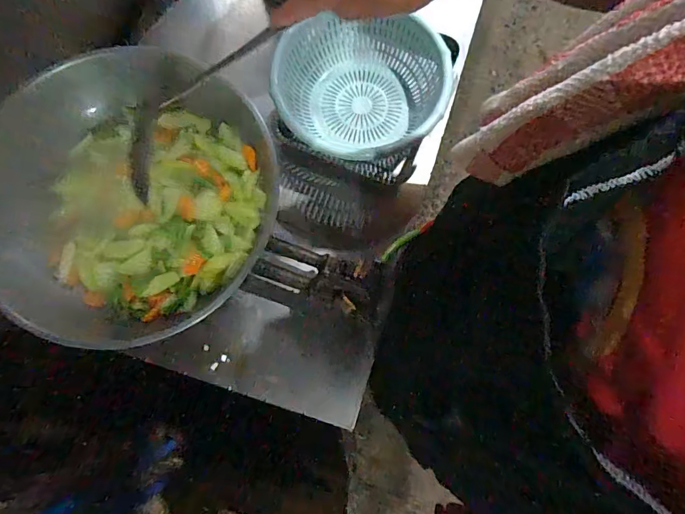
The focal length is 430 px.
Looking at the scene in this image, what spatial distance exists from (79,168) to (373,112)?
1.516ft

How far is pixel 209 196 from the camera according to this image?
0.57 meters

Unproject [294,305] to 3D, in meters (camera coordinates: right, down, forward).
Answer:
(-0.078, 0.081, 0.710)

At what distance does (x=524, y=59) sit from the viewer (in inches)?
55.01

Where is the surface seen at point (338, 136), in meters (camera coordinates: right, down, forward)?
(-0.007, -0.207, 0.739)

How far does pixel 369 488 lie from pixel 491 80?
1358 millimetres

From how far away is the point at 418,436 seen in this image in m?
0.67

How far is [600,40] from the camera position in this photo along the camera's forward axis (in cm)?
22.4

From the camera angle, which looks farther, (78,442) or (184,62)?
(78,442)

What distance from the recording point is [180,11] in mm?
818

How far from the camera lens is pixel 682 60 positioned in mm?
172

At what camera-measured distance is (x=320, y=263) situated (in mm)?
651

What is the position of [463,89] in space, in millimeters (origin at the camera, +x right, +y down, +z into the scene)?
(414, -569, 1431)

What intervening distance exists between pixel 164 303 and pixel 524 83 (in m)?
0.48

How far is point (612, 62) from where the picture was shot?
0.20m

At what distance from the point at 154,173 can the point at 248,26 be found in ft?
1.34

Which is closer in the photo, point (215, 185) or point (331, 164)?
point (215, 185)

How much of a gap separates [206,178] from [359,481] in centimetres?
103.6

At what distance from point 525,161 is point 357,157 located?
0.41 meters

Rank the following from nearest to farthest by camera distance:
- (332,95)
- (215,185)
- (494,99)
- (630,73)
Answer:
(630,73), (494,99), (215,185), (332,95)

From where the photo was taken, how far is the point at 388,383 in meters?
0.70

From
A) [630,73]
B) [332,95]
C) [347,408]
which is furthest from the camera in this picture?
[332,95]

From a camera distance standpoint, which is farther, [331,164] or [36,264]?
[331,164]
